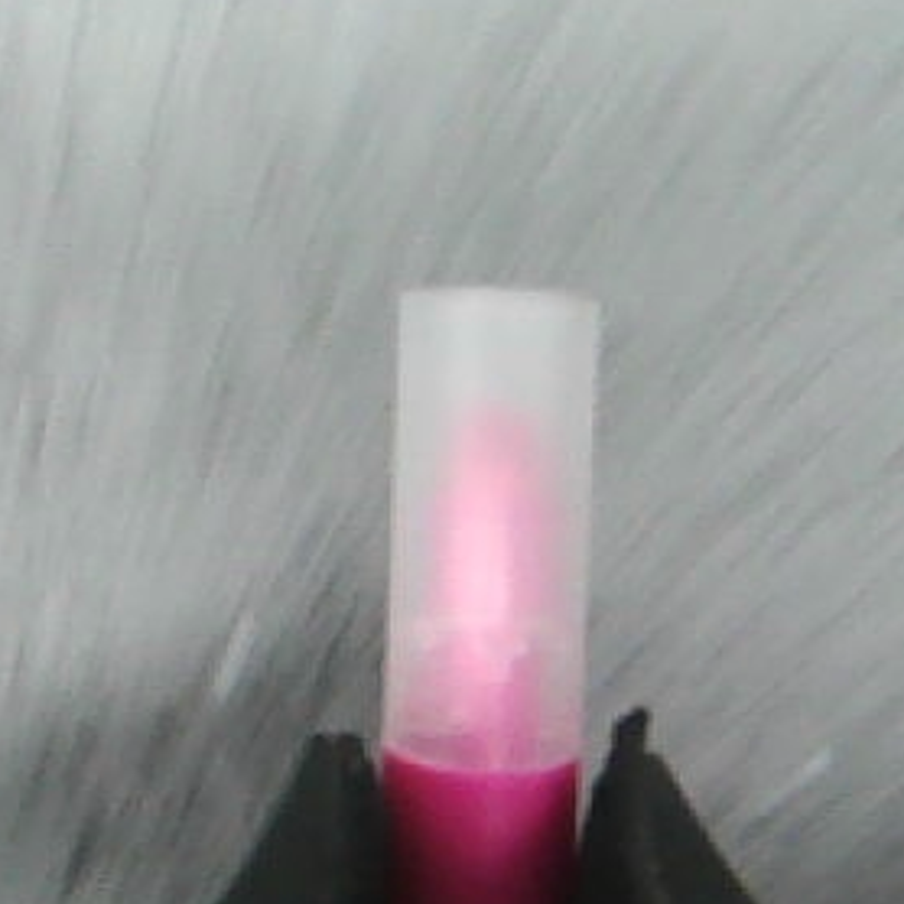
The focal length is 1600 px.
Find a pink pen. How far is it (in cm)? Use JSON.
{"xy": [499, 365], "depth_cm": 10.9}
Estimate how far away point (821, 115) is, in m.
0.202
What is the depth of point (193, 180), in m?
0.198
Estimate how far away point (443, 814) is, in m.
0.106
